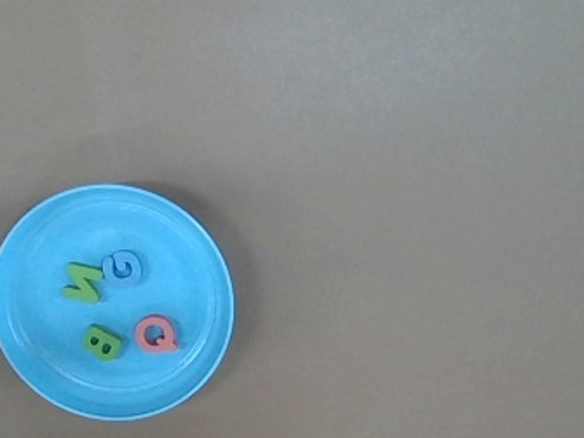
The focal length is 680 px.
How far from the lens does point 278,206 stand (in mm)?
554

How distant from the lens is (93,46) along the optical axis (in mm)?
526

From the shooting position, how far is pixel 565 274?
0.575 m

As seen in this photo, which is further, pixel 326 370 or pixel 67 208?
pixel 326 370

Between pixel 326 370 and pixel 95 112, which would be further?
pixel 326 370

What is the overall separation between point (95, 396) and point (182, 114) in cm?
24.7

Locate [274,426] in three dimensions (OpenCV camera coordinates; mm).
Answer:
(-15, 183, 581)

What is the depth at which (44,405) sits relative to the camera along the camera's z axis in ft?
1.857

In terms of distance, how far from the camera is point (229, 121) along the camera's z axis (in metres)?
0.541

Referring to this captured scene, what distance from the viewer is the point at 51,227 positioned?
537 millimetres

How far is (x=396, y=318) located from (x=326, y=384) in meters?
0.083

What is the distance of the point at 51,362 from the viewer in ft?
1.806

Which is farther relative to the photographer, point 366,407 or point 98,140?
point 366,407

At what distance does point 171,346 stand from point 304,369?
0.379ft

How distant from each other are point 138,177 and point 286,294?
0.509 ft

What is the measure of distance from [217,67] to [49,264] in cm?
20.9

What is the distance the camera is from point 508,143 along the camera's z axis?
55.6cm

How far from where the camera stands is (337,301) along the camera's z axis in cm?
56.8

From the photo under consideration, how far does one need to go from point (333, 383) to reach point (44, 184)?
295mm

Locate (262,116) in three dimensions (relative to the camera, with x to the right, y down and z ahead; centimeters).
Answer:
(-2.4, -8.0, 54.2)

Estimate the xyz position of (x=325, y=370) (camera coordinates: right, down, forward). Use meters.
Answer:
(0.028, 0.131, 0.576)
